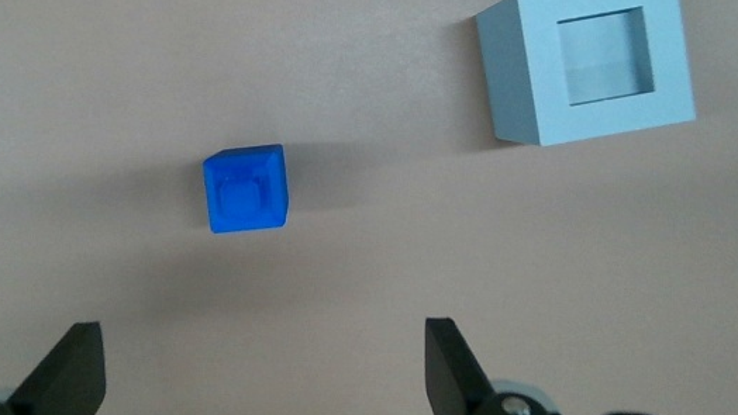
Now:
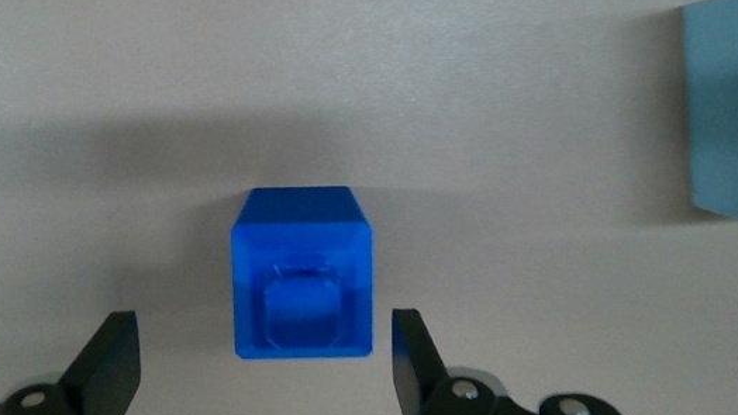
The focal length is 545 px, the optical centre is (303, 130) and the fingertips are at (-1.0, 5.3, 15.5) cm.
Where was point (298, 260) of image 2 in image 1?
[238, 174]
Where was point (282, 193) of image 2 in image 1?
[237, 149]
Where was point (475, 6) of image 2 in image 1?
[347, 26]
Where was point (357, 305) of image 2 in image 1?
[272, 196]
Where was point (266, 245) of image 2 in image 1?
[222, 169]
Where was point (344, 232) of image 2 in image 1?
[263, 158]
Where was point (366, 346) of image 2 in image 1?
[281, 220]
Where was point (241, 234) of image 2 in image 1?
[208, 165]
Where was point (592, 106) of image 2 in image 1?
[426, 81]
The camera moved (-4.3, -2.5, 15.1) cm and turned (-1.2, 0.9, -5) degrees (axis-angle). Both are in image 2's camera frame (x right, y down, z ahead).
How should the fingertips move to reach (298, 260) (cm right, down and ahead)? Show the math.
Same point in image 1: (238, 174)
Lens distortion: small
With the camera's turn undone = (238, 174) rotated by (1.2, -0.9, 5) degrees = (226, 156)
Parallax in y = 156 − 260 = -104 px
Pixels from centre = 156 − 130 = 26 px
Depth = (focal length × move down − pixels from centre × move ahead) ÷ parallax = (545 × (-2.5) − 26 × 15.1) ÷ (-104) = (-1362.5 − 392.6) ÷ (-104) = -1755.1 ÷ (-104) = 16.9 cm
Right of the camera = (x − centre x) × depth ÷ focal length = (298 − 303) × 16.9 ÷ 545 = -0.2 cm
Down from the camera = (y − centre y) × depth ÷ focal length = (260 − 130) × 16.9 ÷ 545 = 4.0 cm
Offset = (right, down, depth) − fingertips = (-0.2, 4.0, 16.9) − (-1.0, 5.3, 15.5) = (0.8, -1.3, 1.4) cm
Would closing now pinch that exact spot? maybe
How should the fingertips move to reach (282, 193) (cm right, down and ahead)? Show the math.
Same point in image 1: (237, 149)
Lens distortion: small
With the camera's turn undone = (237, 149) rotated by (1.2, -0.9, 5) degrees = (227, 131)
Parallax in y = 131 − 193 = -62 px
Pixels from centre = 131 − 130 = 1 px
Depth = (focal length × move down − pixels from centre × move ahead) ÷ parallax = (545 × (-2.5) − 1 × 15.1) ÷ (-62) = (-1362.5 − 15.1) ÷ (-62) = -1377.6 ÷ (-62) = 22.2 cm
Right of the camera = (x − centre x) × depth ÷ focal length = (282 − 303) × 22.2 ÷ 545 = -0.9 cm
Down from the camera = (y − centre y) × depth ÷ focal length = (193 − 130) × 22.2 ÷ 545 = 2.6 cm
Offset = (right, down, depth) − fingertips = (-0.9, 2.6, 22.2) − (-1.0, 5.3, 15.5) = (0.1, -2.7, 6.7) cm
Would closing now pinch that exact spot? no
